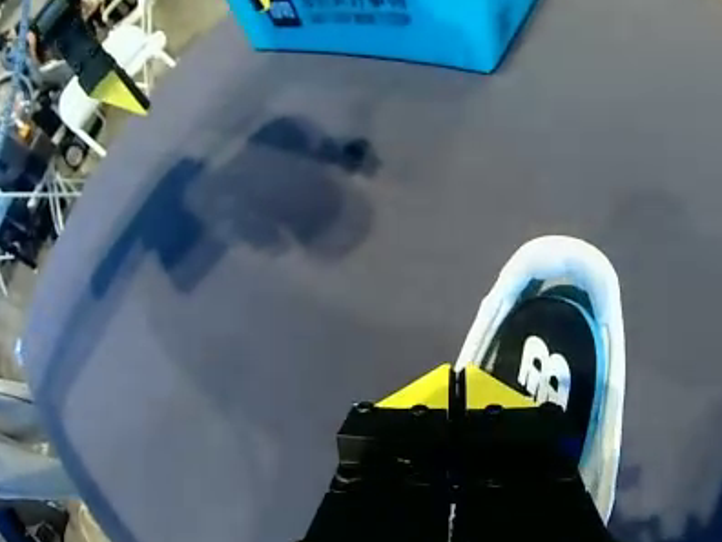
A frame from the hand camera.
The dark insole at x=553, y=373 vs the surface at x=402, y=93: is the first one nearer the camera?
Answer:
Yep.
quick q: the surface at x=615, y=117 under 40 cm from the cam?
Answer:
Yep.
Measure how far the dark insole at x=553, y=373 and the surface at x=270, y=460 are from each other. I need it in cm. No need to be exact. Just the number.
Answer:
21
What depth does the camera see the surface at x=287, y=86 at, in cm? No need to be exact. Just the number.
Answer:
41
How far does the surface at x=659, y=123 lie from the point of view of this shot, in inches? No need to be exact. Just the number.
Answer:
9
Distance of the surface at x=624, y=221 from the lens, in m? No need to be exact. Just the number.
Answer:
0.22
